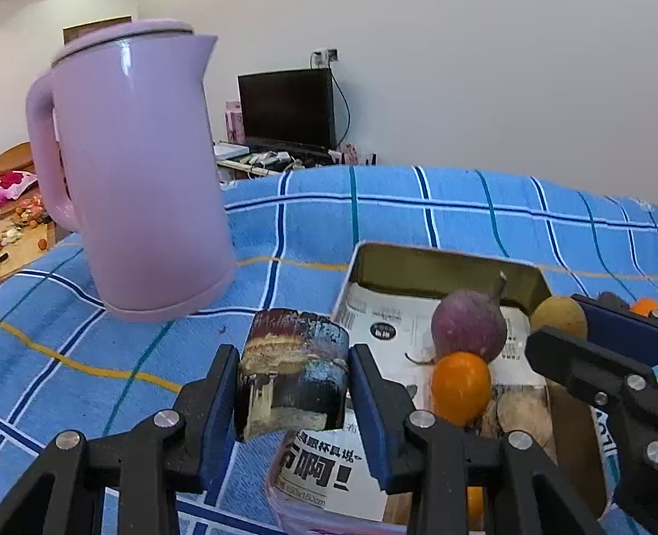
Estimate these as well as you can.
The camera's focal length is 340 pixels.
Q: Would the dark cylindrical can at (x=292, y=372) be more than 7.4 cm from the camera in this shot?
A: Yes.
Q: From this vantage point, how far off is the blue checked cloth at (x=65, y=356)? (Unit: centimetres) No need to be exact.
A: 20 cm.
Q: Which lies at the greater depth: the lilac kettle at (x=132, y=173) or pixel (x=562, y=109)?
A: Pixel (x=562, y=109).
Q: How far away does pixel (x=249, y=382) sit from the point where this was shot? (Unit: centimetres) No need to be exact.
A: 10 cm.
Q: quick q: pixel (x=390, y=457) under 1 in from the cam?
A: No.
